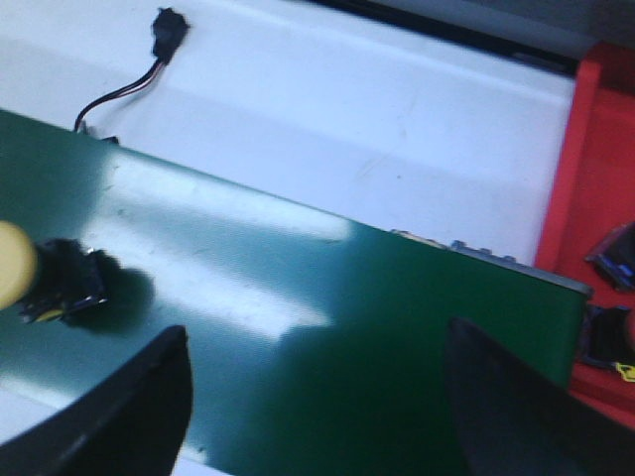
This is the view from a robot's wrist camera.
what is distance of the spot at pixel (x=444, y=442) to the camera
I need it in m.
0.250
Identify the one closer to the camera: the spot at pixel (x=227, y=80) or the spot at pixel (x=119, y=168).
spot at pixel (x=119, y=168)
Estimate the real-world distance between the spot at pixel (x=275, y=92) and the spot at pixel (x=119, y=168). I need it in m.
0.139
what depth is the spot at pixel (x=407, y=255) at
I need it in m.
0.270
The spot at pixel (x=327, y=76) — depth? I need it in m.
0.375
